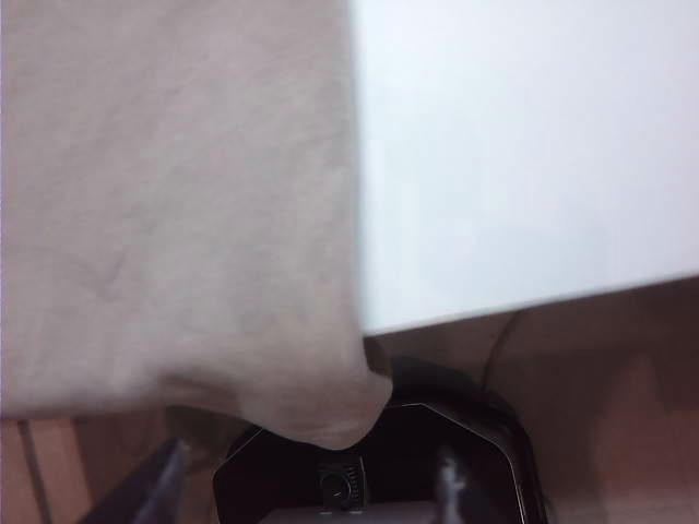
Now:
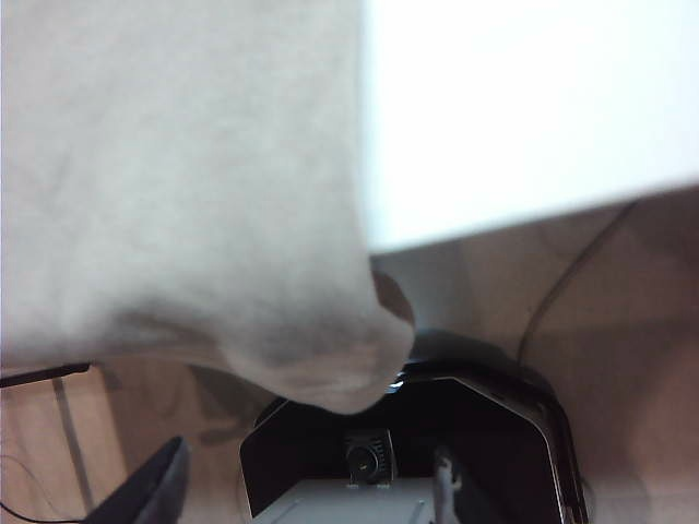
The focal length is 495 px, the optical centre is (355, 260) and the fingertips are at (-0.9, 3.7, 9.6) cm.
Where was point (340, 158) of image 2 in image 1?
[345, 274]
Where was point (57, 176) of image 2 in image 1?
[113, 269]
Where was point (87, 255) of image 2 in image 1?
[139, 332]
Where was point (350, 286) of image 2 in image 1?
[348, 359]
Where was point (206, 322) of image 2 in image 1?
[235, 384]
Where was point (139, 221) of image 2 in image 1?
[185, 309]
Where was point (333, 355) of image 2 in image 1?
[331, 406]
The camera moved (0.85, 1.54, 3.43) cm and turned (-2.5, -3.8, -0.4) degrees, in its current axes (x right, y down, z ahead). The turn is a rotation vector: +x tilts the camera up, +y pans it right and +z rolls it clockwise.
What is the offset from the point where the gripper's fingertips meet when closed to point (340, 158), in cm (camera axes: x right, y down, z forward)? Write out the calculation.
Match in image 1: (345, 274)
Lens distortion: small
Without the rotation = (345, 274) rotated by (2.5, 3.8, 0.4) degrees = (378, 252)
Shift in y = 252 - 158 = 94 px
Pixels from centre = 252 - 260 = -8 px
Depth = (focal length * move down - pixels from centre * move ahead) / shift = (495 * 1.54 - (-8) * 3.43) / 94 = (762.3 - (-27.44)) / 94 = 789.74 / 94 = 8.4 cm
Right of the camera = (x - centre x) * depth / focal length = (340 - 355) * 8.4 / 495 = -0.3 cm
Down from the camera = (y - centre y) * depth / focal length = (158 - 260) * 8.4 / 495 = -1.7 cm
From the fingertips = (right, down, depth) - fingertips = (-0.3, -1.7, 8.4) - (-0.9, 3.7, 9.6) = (0.6, -5.4, -1.2) cm
Between the fingers? no
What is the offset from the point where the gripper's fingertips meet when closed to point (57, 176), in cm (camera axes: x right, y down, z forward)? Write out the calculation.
Match in image 1: (113, 269)
Lens distortion: small
Without the rotation = (113, 269) rotated by (2.5, 3.8, 0.4) degrees = (152, 246)
Shift in x = 152 - 57 = 95 px
Pixels from centre = 152 - 355 = -203 px
Depth = (focal length * move right - pixels from centre * move ahead) / shift = (495 * 0.85 - (-203) * 3.43) / 95 = (420.75 - (-696.29)) / 95 = 1117.04 / 95 = 11.8 cm
Right of the camera = (x - centre x) * depth / focal length = (57 - 355) * 11.8 / 495 = -7.1 cm
Down from the camera = (y - centre y) * depth / focal length = (176 - 260) * 11.8 / 495 = -2.0 cm
From the fingertips = (right, down, depth) - fingertips = (-7.1, -2.0, 11.8) - (-0.9, 3.7, 9.6) = (-6.2, -5.7, 2.2) cm
Between the fingers? no
